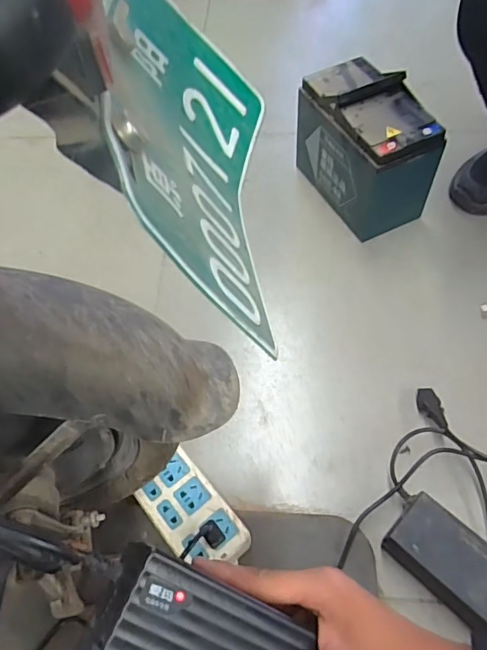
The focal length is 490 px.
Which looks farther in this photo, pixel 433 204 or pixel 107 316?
pixel 433 204

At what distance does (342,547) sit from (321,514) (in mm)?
44

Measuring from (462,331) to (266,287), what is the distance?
0.31 m

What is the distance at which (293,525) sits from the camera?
23.02 inches

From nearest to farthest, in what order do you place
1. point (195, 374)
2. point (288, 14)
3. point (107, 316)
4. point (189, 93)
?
point (189, 93)
point (107, 316)
point (195, 374)
point (288, 14)

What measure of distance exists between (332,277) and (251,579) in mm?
564

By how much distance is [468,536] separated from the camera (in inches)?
20.99

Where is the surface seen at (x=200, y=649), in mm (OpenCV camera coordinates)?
(-23, 175, 265)

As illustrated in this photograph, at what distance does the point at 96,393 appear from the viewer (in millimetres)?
316

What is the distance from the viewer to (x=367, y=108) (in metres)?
0.74

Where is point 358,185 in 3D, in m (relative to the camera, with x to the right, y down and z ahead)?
(0.181, -0.219, 0.768)

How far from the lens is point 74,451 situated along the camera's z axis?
0.41 m

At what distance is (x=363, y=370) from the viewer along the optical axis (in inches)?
28.06

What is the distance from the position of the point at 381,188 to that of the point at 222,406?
486mm

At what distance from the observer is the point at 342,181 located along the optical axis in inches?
31.92

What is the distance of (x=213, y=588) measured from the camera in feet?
0.92

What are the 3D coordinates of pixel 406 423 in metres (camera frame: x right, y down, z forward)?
(0.223, 0.135, 0.670)

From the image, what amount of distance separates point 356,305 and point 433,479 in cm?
28.4

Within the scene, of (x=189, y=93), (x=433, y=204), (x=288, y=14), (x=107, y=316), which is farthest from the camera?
(x=288, y=14)

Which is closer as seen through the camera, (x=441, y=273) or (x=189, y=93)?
(x=189, y=93)

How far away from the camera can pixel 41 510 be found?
395 mm

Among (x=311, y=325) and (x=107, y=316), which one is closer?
(x=107, y=316)

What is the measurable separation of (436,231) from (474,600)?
1.859ft
